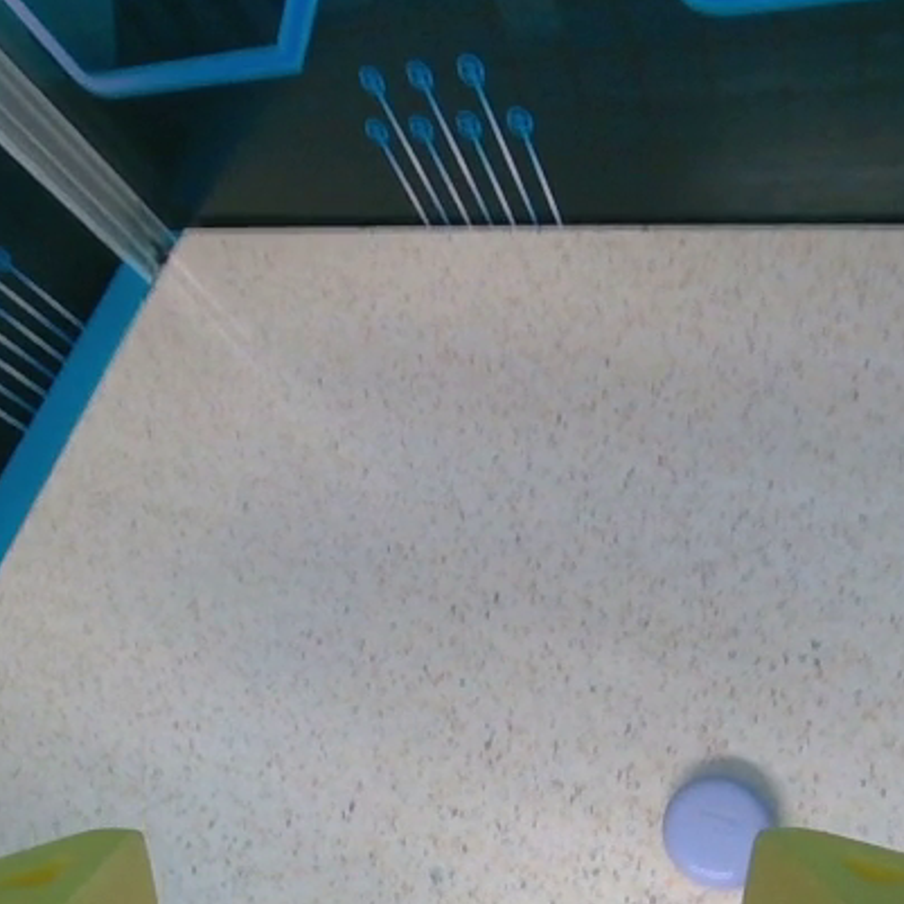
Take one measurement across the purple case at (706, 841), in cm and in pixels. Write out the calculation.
Real size ≈ 4.7 cm
Edge pixels: (689, 877), (736, 780)
Apparent size = √((736 − 689)² + (877 − 780)²) = 108 px
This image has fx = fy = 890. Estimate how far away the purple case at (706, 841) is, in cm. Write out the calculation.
Distance from the camera = focal length × real size / apparent size = 890 × 4.7 / 108 = 38.7 cm
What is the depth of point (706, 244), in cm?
54.8
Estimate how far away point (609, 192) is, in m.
0.566
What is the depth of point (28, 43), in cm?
65.7
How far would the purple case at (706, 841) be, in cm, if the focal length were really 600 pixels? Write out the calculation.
Distance from the camera = focal length × real size / apparent size = 600 × 4.7 / 108 = 26.1 cm
